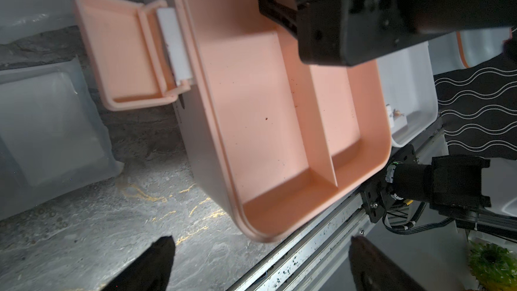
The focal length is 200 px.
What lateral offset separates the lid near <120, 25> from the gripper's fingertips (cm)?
It's 6.9 cm left.
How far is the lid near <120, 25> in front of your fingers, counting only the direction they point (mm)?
Close to 45 mm.
